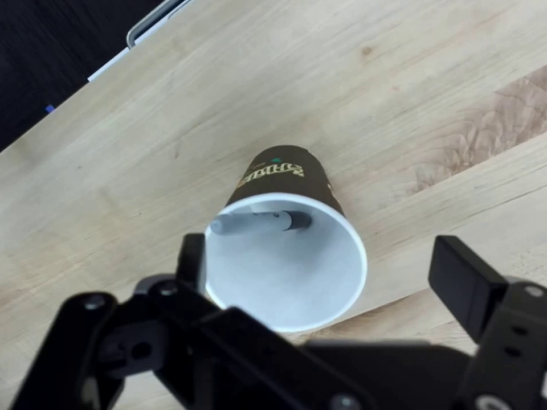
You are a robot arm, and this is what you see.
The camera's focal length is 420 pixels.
Distance of the spot at pixel [233, 158] from the lens (inches)? Leave out the unit. -> 12.2
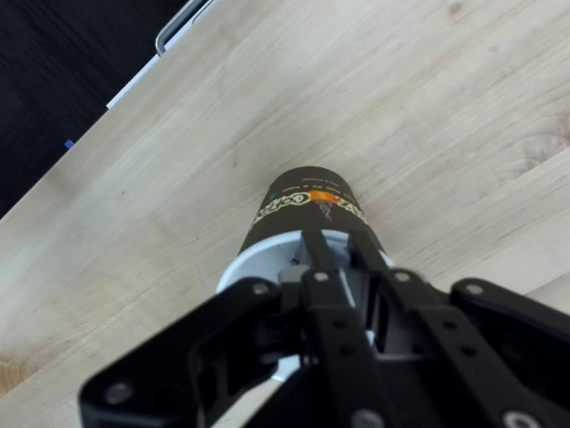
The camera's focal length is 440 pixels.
Distance of the spot at pixel [197, 375] from the lens (inches)? Leave out the unit. -> 3.6
